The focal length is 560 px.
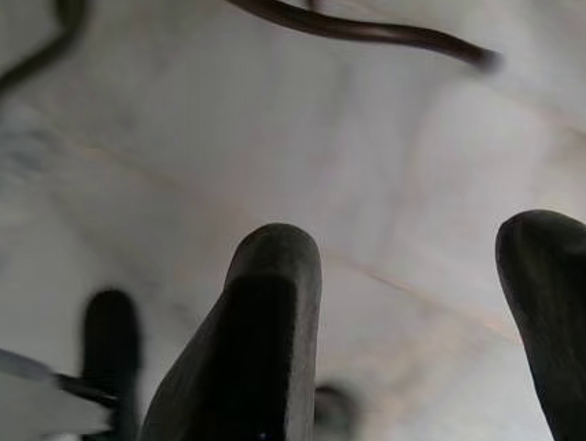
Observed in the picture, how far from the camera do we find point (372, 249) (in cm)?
64.1

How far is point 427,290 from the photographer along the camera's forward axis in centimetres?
62.8

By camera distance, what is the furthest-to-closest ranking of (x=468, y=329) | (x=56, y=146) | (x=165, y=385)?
(x=56, y=146), (x=468, y=329), (x=165, y=385)

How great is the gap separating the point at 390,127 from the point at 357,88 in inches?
2.43

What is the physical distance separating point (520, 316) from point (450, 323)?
0.56m

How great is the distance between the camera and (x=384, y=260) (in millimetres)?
638

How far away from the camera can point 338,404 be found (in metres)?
0.63

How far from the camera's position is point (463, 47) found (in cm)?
61.3

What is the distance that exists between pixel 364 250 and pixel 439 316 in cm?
11.5

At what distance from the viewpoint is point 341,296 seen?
0.64 meters

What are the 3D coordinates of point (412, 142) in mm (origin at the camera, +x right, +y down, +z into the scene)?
(141, -92, 639)

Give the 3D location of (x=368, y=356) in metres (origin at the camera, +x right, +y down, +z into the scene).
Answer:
(0.088, 0.157, 0.634)

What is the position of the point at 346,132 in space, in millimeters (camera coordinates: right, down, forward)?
(64, -104, 654)

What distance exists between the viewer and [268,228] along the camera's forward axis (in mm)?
103

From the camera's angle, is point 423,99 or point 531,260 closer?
point 531,260

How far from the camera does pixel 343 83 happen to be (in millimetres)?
659

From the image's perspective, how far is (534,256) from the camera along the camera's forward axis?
8.5 cm

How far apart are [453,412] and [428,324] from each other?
0.335 feet

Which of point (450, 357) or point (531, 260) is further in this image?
point (450, 357)

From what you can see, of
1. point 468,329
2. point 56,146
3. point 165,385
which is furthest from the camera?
point 56,146

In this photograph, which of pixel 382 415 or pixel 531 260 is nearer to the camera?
pixel 531 260

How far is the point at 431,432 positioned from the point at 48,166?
1.881 feet

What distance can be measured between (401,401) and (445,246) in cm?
18.4
